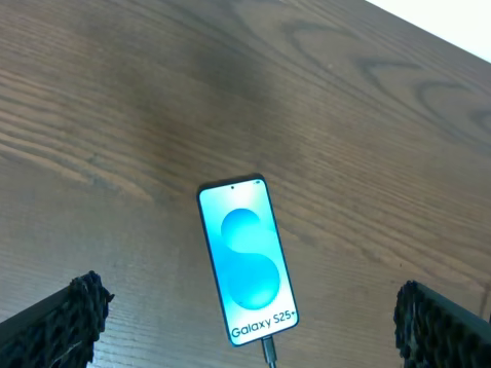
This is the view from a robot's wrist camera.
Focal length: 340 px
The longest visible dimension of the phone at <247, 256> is 16 cm.
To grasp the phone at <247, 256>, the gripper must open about 7 cm.
